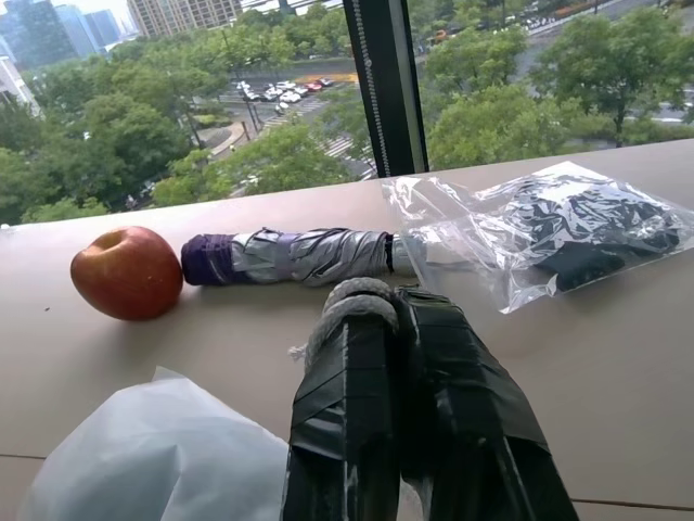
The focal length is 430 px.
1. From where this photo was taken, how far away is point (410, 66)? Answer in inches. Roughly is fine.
About 27 in
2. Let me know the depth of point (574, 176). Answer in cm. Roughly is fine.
About 35 cm
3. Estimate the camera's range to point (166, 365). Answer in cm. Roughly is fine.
About 33 cm
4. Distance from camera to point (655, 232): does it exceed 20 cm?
Yep
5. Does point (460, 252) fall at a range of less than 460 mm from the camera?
Yep
